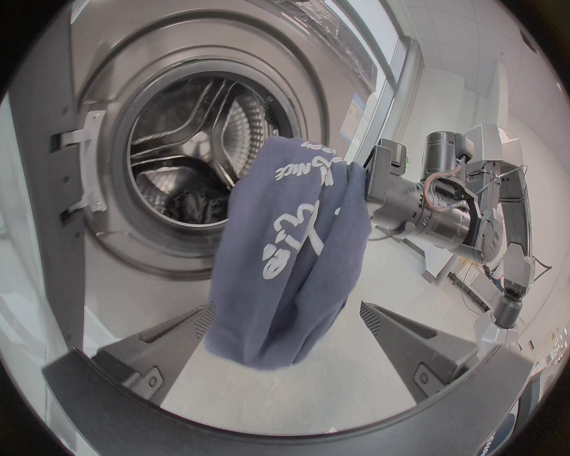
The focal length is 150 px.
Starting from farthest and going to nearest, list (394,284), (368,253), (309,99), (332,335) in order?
(368,253)
(394,284)
(332,335)
(309,99)

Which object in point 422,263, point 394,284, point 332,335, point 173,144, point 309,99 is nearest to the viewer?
point 309,99

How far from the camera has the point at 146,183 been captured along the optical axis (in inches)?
14.38

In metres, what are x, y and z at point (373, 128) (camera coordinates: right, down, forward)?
(1.126, -1.247, 1.566)

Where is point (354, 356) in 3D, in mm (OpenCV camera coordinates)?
(265, 488, 443)

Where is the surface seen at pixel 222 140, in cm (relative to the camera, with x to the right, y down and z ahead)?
(-19.2, -27.3, 42.4)

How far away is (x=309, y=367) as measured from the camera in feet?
1.253

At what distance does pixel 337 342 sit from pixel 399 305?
606mm

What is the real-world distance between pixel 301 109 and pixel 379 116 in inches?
81.65

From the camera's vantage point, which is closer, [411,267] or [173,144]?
[173,144]

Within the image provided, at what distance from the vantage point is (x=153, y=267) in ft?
0.728

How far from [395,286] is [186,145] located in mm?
1425

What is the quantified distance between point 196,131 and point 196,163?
10.0 centimetres

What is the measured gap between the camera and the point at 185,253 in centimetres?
25.2

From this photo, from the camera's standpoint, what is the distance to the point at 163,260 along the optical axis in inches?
9.08

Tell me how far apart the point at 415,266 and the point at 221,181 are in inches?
82.53

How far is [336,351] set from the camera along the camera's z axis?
44.9cm

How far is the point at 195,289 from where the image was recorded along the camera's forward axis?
304mm

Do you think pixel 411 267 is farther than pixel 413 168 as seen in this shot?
No

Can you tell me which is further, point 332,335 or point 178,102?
point 332,335

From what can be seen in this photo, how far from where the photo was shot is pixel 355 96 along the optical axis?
259 mm

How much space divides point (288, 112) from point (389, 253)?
177.1cm

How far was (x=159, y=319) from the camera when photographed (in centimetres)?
28.2
